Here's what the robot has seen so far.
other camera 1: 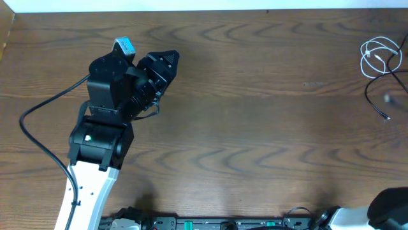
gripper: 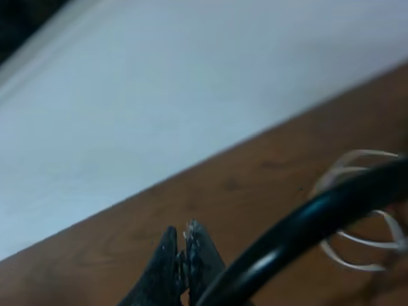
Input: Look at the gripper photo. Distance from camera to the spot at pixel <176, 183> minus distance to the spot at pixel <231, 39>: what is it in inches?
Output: 8.3 inches
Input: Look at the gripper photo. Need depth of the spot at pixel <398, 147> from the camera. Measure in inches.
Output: 17.5 inches
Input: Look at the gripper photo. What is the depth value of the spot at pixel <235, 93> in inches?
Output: 19.3 inches
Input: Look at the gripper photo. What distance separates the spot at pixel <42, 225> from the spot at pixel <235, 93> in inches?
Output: 24.6 inches
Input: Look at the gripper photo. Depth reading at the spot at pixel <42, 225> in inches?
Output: 28.2 inches
